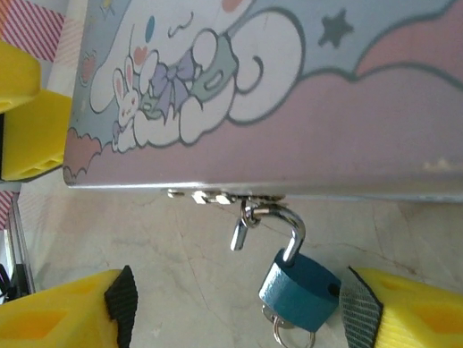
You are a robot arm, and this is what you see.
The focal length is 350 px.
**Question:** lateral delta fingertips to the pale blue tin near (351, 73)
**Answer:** Right: 0.015 meters.

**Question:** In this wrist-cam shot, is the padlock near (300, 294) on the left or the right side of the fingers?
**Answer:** Right.

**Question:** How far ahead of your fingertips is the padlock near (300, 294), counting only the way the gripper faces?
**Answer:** 0.015 meters.

